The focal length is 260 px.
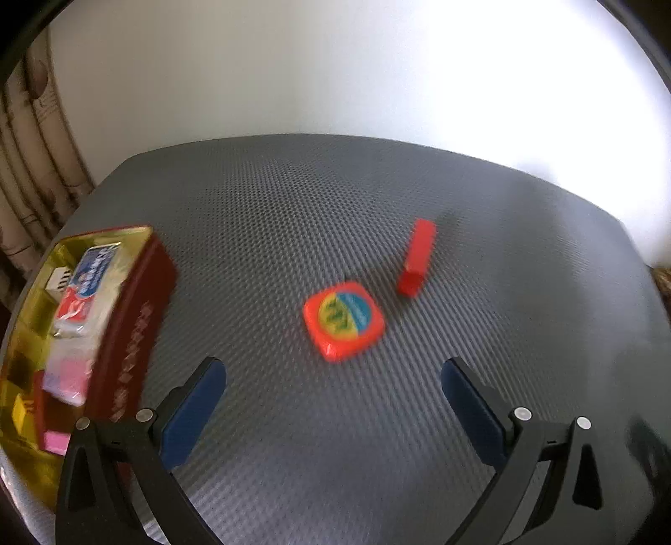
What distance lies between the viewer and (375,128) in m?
0.377

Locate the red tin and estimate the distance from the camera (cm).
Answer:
(138, 318), 14.2 cm

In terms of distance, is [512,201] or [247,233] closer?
[247,233]

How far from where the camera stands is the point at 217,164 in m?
0.321

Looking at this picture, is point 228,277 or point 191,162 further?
point 191,162

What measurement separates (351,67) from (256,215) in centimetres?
28.9

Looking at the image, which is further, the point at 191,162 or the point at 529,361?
the point at 191,162

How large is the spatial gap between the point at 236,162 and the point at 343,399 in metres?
0.335

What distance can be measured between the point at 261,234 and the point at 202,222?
0.076 meters

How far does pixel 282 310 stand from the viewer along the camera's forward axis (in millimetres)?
185

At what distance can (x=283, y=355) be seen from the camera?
16.4 cm

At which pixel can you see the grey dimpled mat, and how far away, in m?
(318, 440), 0.133 m

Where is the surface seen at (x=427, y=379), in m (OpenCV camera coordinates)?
(0.061, 0.063, 0.155)

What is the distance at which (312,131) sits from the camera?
15.37 inches

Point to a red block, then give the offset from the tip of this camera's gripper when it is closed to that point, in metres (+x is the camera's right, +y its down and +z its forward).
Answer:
(417, 263), offset (0.059, -0.049, 0.049)

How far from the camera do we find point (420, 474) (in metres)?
0.118

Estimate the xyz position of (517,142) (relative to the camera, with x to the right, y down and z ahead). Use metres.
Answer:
(0.339, -0.263, 0.334)

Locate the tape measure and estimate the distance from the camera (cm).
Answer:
[343,326], 16.4 cm

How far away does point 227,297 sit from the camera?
19.0 centimetres

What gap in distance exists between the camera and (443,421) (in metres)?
0.137

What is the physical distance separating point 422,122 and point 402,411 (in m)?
0.423
